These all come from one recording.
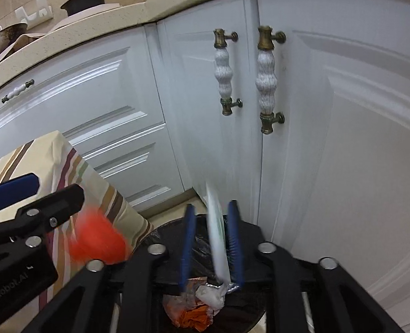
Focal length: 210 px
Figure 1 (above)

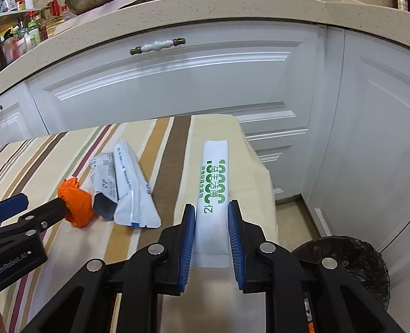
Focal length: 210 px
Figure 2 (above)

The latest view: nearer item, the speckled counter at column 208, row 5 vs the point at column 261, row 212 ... the point at column 261, row 212
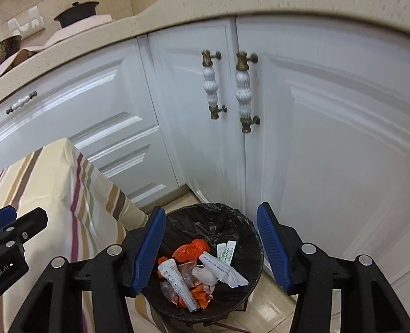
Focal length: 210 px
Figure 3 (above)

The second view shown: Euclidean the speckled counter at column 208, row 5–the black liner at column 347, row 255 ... 0.61 meters
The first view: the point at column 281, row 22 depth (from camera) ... 0.15 meters
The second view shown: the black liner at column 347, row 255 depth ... 0.34 meters
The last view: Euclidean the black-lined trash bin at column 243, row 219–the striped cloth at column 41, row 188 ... 0.39 meters
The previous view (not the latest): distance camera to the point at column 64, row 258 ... 0.15 meters
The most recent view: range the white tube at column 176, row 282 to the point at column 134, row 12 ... 1.19 meters
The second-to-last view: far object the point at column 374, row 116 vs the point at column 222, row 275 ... the point at column 374, row 116
